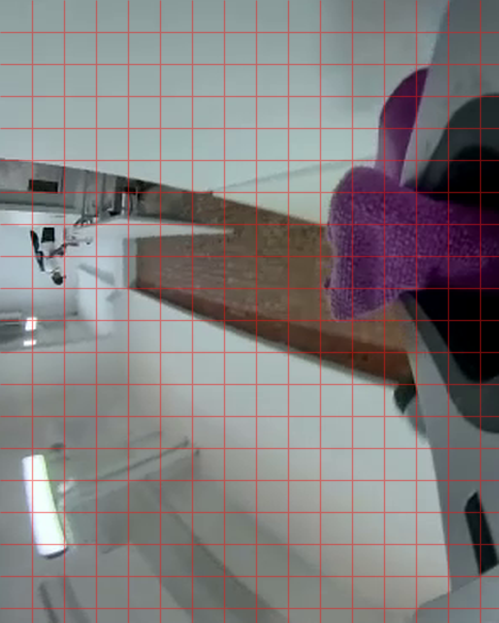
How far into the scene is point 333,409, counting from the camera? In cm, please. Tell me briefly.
Roughly 129.4 cm from the viewpoint.
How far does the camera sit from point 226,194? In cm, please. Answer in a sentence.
Point 226,194 sits about 49.2 cm away.
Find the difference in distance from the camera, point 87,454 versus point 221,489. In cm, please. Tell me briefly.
Roughly 34.8 cm farther from the camera.
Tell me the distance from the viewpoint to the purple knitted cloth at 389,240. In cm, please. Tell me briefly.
Depth: 7.2 cm.
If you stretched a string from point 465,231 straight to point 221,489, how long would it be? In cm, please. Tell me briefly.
Close to 283.1 cm.
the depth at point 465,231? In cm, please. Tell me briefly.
Estimated at 6.1 cm.
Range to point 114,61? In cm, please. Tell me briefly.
12.5 cm from the camera.
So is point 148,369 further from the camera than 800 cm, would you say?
No.
